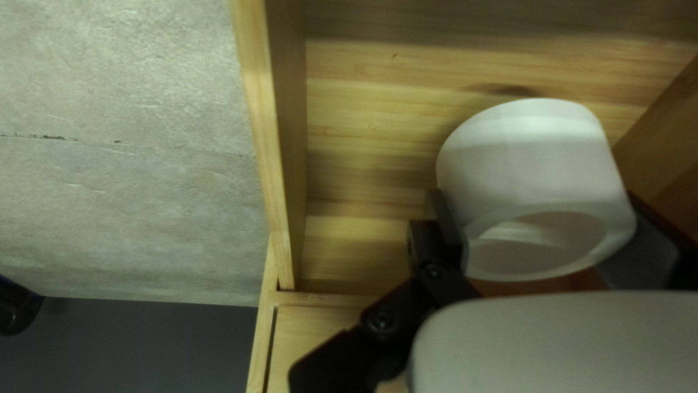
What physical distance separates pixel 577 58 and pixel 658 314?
108mm

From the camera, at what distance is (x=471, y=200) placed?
0.137 meters

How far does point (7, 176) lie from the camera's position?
25.5 centimetres

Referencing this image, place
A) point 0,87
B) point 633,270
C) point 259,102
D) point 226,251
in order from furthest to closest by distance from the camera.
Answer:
point 226,251
point 0,87
point 633,270
point 259,102

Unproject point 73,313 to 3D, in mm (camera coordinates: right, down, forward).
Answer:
(-325, 139, 490)

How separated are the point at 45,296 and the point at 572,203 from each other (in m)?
0.568

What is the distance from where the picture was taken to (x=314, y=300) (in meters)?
0.172

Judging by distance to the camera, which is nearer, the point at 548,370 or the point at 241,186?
the point at 548,370

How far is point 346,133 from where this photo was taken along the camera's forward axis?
189 mm

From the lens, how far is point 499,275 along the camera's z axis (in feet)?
0.551

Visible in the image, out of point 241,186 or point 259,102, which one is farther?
point 241,186

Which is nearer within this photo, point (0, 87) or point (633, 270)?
point (633, 270)

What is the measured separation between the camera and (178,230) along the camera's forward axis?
31.4 cm

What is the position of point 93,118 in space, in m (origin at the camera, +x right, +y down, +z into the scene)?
(-0.126, -0.039, 0.205)

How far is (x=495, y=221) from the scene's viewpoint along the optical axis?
0.436 ft

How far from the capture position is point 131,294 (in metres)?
0.460

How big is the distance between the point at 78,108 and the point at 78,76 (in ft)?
0.077

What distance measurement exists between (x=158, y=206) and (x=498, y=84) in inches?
9.04

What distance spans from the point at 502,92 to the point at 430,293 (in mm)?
100

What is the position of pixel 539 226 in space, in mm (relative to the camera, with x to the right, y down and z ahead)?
(71, 11, 153)

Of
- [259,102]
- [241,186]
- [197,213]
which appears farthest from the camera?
[197,213]

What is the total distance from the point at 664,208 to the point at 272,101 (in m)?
0.154

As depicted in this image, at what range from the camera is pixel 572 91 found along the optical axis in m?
0.164
